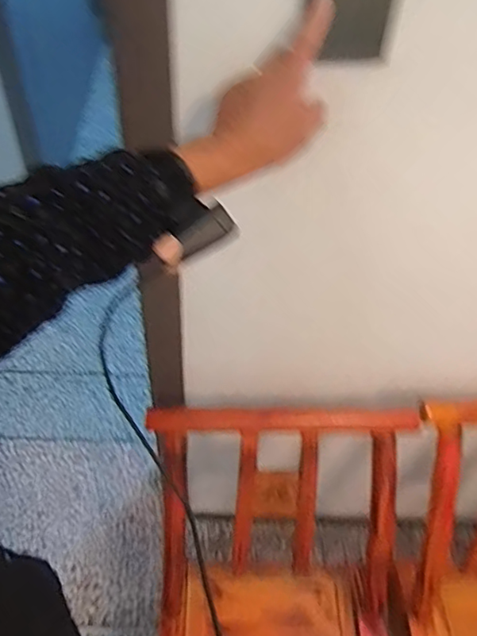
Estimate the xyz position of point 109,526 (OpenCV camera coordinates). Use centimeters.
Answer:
(-49.3, 78.6, 211.8)

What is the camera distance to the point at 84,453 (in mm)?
2317

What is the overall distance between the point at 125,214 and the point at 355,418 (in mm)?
735

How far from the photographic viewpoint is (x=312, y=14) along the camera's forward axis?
1.711 feet

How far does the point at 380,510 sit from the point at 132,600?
1210mm

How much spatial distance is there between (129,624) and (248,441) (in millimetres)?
1221

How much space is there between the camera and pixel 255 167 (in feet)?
1.705

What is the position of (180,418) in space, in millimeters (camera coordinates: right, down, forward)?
(-112, 187, 1051)

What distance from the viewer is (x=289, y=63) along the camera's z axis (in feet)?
1.694

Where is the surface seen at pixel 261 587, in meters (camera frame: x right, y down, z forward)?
(0.048, 0.620, 1.331)

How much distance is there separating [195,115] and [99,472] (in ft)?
6.211

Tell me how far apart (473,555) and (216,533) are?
0.930 m

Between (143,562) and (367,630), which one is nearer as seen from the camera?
(367,630)

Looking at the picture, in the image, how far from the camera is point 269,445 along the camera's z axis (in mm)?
1495

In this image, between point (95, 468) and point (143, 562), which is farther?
point (95, 468)

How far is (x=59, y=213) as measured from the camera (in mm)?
389

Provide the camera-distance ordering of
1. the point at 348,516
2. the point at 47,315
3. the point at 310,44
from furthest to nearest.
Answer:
the point at 348,516 > the point at 310,44 > the point at 47,315

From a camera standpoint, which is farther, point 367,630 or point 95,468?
point 95,468

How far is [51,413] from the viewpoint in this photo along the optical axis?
2.537m

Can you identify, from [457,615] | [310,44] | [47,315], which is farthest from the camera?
[457,615]

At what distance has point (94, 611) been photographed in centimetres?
191.6

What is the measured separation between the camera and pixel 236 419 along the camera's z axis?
40.96 inches

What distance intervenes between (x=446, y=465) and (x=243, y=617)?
0.592 m
